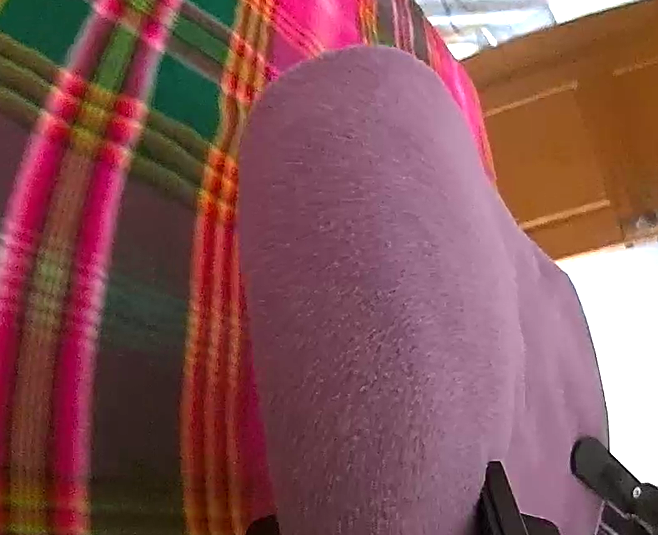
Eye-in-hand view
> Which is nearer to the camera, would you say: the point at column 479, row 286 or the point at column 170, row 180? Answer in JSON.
{"estimate": "point at column 479, row 286"}
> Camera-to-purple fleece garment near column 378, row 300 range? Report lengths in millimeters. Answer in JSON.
{"estimate_mm": 92}
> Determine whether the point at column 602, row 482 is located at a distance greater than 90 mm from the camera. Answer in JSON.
{"estimate": true}
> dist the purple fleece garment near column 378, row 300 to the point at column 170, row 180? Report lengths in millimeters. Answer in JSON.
{"estimate_mm": 128}
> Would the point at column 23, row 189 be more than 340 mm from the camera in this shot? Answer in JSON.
{"estimate": false}
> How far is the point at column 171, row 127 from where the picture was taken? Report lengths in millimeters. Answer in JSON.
{"estimate_mm": 198}
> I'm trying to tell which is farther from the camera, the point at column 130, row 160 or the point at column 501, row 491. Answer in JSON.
{"estimate": "point at column 130, row 160"}
